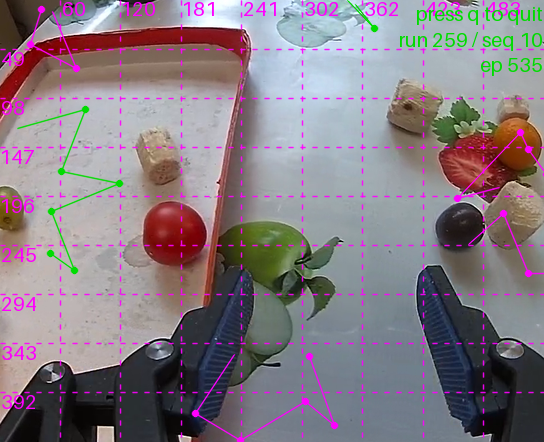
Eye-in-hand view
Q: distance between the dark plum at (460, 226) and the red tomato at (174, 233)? 14.4 centimetres
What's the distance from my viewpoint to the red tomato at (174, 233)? 18.2 centimetres
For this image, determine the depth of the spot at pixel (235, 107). 21.8 centimetres
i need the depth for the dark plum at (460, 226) 18.2 centimetres
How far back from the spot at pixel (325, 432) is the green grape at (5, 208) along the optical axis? 3.8 centimetres
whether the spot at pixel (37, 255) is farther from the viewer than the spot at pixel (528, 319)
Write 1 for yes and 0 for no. 1
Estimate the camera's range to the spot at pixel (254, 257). 20.4 centimetres
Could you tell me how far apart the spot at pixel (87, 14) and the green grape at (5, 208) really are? 25.7 centimetres
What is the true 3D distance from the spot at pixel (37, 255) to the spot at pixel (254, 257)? 13.4 centimetres
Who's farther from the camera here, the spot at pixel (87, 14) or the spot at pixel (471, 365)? the spot at pixel (87, 14)
